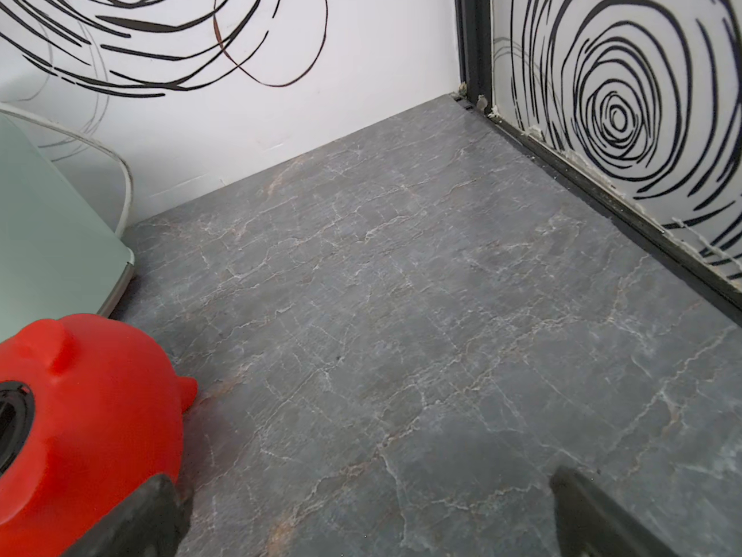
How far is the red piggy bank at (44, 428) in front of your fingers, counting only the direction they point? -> 4.7 cm
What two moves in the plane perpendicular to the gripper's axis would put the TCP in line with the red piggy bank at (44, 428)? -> 12.7 cm left, then 3.2 cm down
